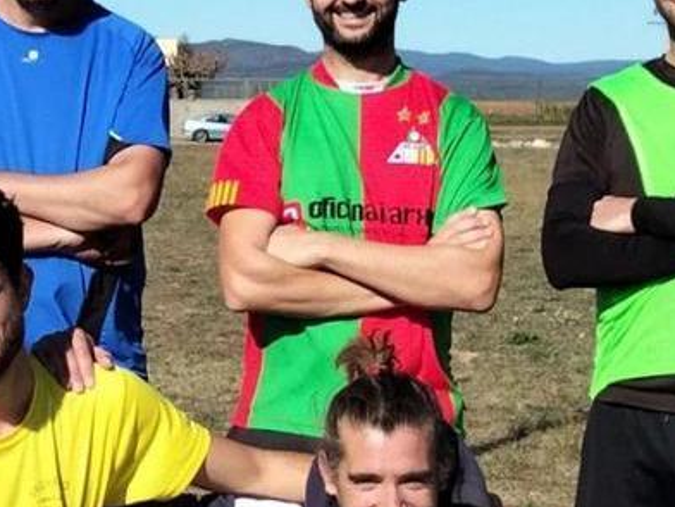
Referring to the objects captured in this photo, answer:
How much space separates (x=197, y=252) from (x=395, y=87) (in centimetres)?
1778

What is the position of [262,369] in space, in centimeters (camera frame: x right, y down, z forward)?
(-17, 27, 458)

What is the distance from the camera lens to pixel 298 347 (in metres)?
4.51

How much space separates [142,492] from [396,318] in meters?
0.75

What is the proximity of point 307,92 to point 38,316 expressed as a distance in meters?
0.81

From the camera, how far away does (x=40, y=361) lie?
411 cm

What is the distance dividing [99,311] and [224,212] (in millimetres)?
382

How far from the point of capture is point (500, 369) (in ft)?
44.2

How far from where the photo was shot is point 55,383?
4.04m

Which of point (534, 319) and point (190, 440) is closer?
point (190, 440)

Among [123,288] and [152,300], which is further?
[152,300]

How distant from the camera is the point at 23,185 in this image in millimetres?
4491

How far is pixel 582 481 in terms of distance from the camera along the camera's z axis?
481 centimetres

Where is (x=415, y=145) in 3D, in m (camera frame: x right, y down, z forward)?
(0.18, -0.24, 4.52)

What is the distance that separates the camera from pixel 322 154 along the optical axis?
4.54 meters

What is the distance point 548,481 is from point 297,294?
5.51 metres

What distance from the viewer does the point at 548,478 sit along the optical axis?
32.1ft

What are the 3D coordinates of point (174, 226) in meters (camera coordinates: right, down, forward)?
(-2.17, -0.36, 26.24)

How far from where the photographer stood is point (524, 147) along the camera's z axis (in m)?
56.4

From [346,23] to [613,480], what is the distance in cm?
124

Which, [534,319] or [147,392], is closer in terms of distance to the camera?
[147,392]
